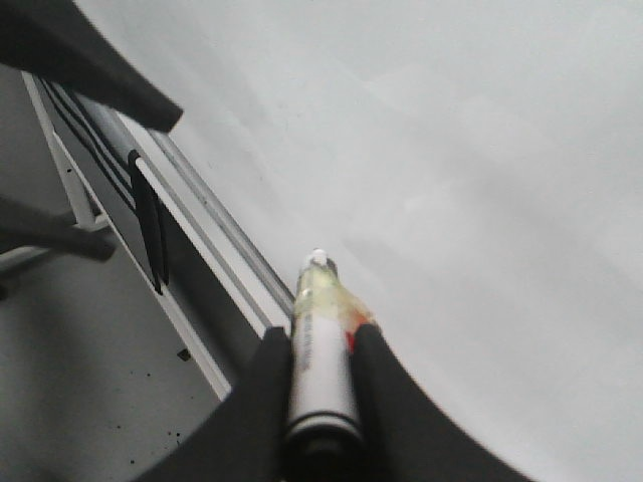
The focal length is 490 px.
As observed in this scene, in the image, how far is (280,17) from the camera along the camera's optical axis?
0.208 metres

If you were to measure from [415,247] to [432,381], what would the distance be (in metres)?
0.073

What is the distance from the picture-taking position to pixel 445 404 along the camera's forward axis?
0.232 metres

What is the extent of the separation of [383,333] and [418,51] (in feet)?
0.472

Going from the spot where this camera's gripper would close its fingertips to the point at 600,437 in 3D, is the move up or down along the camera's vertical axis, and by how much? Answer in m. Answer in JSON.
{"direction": "down", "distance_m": 0.036}

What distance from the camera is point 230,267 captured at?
402mm

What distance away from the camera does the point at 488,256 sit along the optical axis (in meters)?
0.169

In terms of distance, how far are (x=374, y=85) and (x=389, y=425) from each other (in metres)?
0.134

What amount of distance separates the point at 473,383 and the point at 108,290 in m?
1.198

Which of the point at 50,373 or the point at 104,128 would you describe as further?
the point at 50,373

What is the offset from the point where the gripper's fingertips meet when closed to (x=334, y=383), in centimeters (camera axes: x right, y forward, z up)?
(0.1, -2.7, 0.4)

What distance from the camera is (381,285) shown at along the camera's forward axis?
0.232m

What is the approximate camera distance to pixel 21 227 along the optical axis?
0.161m

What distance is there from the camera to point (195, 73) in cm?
30.0

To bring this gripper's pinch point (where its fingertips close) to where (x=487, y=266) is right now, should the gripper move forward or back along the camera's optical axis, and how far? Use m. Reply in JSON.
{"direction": "forward", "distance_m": 0.055}

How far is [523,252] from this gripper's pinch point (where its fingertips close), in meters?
0.078

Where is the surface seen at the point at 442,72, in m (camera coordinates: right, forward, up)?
(0.036, 0.153, 0.049)

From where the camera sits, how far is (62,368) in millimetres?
1117

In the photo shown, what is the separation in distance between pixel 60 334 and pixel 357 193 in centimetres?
116.6

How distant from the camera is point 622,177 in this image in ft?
0.403

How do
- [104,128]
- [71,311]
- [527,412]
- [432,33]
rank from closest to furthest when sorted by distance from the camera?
[432,33]
[527,412]
[104,128]
[71,311]

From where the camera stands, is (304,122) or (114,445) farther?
(114,445)

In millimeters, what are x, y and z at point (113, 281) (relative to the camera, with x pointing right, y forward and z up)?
(-537, 1250, -129)

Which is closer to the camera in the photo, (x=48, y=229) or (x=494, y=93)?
(x=494, y=93)

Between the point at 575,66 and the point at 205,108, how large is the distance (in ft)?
0.767

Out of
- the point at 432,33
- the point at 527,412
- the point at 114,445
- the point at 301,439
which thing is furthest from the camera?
the point at 114,445

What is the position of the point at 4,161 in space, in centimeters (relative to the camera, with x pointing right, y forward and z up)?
(-63.4, 98.0, 13.7)
